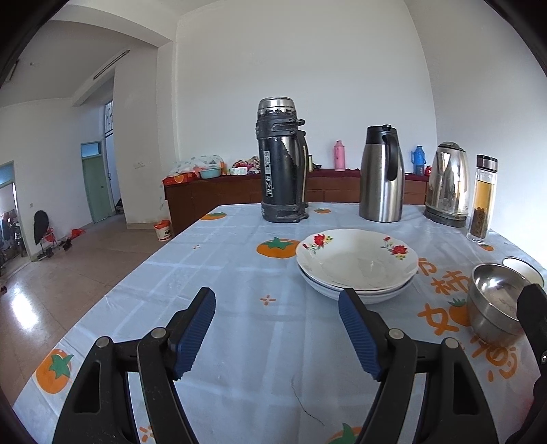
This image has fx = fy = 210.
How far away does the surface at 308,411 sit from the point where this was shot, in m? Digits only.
0.122
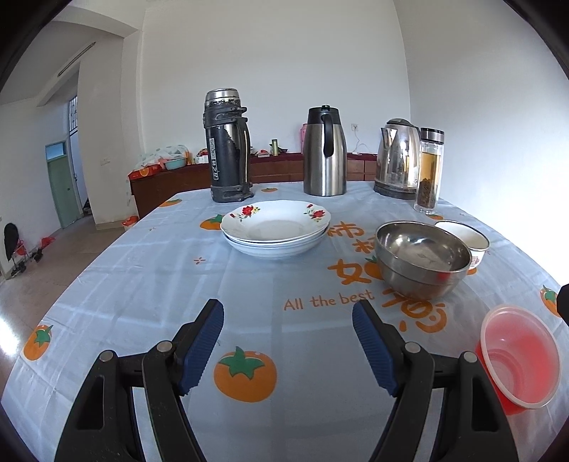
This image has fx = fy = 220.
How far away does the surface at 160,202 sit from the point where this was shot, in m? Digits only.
2.298
